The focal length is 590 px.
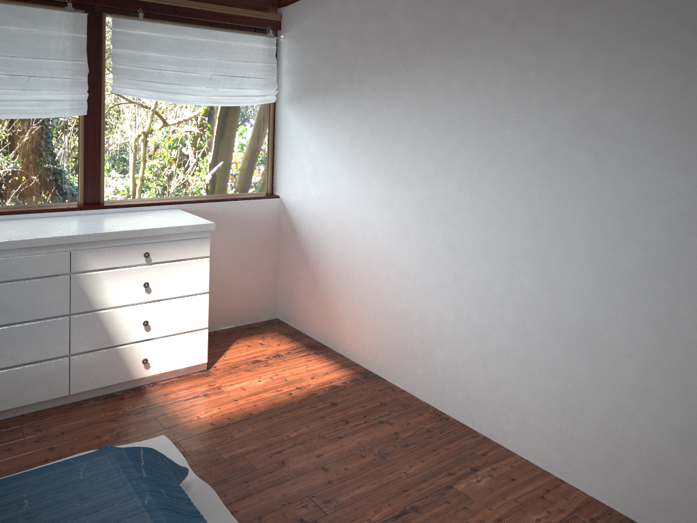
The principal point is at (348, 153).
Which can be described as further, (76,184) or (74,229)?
(76,184)

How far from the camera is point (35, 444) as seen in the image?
8.78 feet

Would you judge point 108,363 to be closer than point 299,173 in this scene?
Yes

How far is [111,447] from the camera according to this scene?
7.09 feet

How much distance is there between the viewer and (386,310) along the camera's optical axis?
3.45 metres

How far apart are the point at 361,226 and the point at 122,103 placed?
170cm

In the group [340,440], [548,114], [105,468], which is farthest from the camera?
[340,440]

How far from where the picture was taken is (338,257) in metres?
3.83

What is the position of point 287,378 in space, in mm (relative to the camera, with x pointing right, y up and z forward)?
(-352, -1301, 3431)

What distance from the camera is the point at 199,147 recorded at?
4.11 meters

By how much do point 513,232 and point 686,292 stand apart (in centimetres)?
77

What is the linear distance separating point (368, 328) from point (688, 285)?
1915 mm

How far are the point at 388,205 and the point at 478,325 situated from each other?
2.82 ft

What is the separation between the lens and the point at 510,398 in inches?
109

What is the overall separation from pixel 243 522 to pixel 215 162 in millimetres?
2438

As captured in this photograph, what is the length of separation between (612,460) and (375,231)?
1.65 meters

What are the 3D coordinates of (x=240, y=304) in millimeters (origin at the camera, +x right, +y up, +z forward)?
(-772, -1081, 4250)

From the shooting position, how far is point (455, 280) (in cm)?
303

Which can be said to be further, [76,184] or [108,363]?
[76,184]

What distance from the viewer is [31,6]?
336 centimetres

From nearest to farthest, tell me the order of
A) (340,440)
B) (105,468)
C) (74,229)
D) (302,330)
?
(105,468) → (340,440) → (74,229) → (302,330)

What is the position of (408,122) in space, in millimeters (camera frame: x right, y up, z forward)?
(334, 174, 3293)

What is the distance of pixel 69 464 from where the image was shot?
6.66 ft
